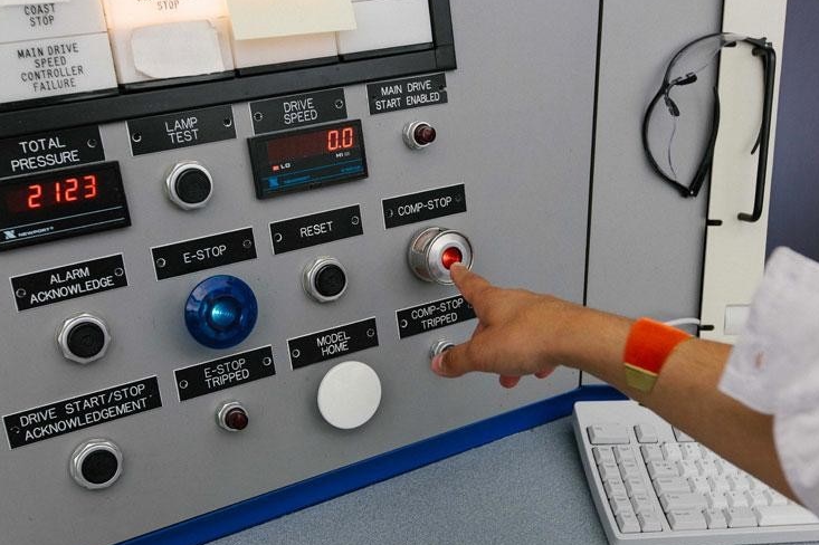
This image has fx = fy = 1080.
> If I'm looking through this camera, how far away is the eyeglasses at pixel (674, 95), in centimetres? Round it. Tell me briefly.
Around 89 centimetres.
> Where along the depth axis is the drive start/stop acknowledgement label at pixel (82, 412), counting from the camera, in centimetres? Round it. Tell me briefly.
The depth is 73 centimetres.
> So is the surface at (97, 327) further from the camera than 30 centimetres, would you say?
Yes.
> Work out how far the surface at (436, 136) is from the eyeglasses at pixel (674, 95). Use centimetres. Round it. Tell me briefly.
It comes to 22 centimetres.
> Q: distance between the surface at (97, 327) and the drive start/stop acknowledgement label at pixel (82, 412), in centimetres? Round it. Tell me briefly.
Roughly 6 centimetres.
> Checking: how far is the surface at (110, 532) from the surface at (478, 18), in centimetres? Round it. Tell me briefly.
I get 45 centimetres.
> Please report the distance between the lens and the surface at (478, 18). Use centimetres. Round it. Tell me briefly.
Maybe 80 centimetres.
